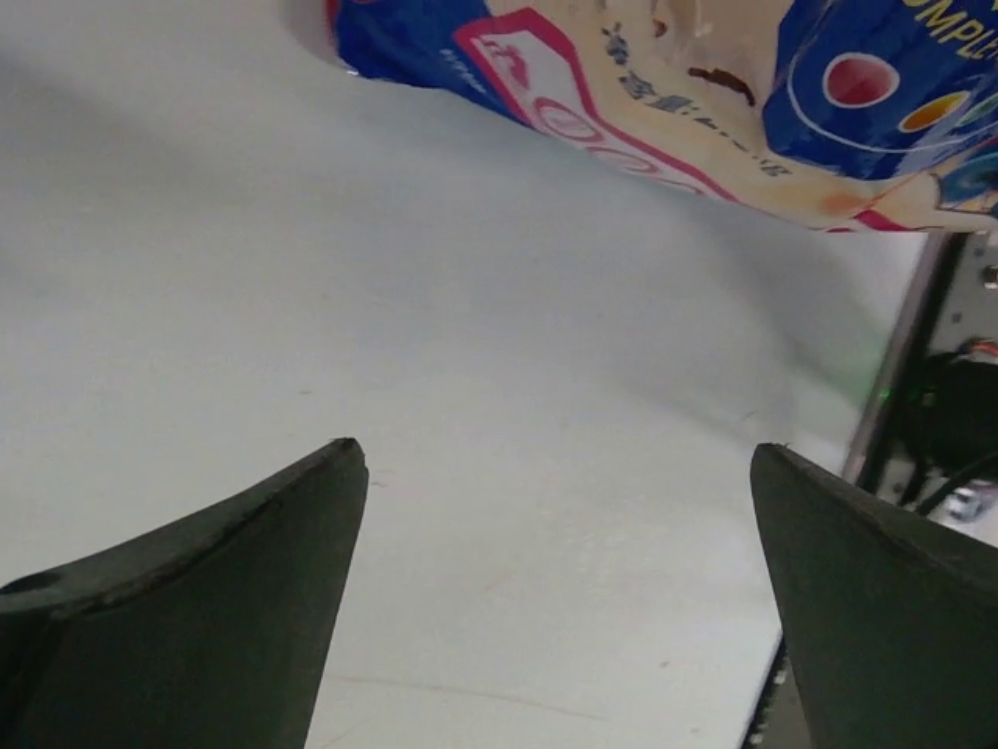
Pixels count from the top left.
How much farther forward along the tool axis is the bag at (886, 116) than the fingertips? (Unit: millimeters) No need to be exact.
Answer:
34
Tell me if the bag is further right than the fingers. Write 1 for yes and 0 for no.
Answer:
1
